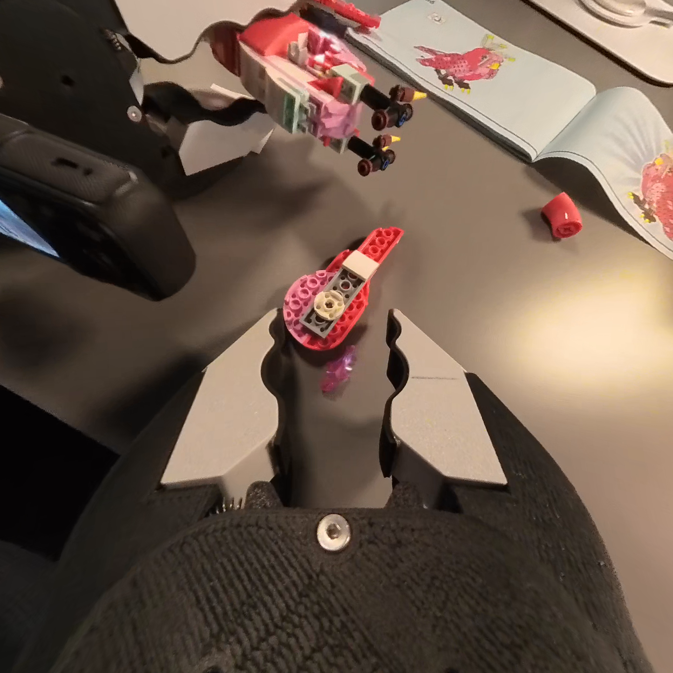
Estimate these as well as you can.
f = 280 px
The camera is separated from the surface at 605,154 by 208 millimeters.
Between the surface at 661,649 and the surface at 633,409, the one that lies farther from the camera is the surface at 633,409.
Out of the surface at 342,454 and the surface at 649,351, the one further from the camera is the surface at 649,351.
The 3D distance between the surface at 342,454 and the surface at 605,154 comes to 282 millimeters.
